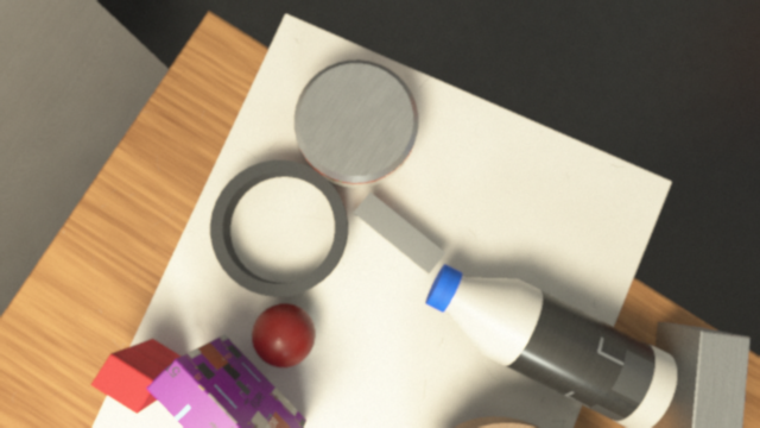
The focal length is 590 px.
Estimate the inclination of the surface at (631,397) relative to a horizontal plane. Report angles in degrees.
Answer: 19
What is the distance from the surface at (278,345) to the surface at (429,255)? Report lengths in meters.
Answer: 0.12
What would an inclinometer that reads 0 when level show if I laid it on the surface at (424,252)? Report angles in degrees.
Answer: 0
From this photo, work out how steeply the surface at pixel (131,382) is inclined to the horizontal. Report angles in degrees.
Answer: 0
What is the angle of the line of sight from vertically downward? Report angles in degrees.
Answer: 5
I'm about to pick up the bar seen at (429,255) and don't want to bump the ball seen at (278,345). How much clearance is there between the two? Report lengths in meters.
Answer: 0.07
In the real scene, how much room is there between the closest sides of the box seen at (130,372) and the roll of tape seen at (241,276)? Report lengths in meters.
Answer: 0.07
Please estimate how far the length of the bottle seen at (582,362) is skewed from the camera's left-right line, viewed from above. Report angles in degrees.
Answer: 27
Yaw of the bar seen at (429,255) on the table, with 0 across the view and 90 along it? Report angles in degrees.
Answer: 39
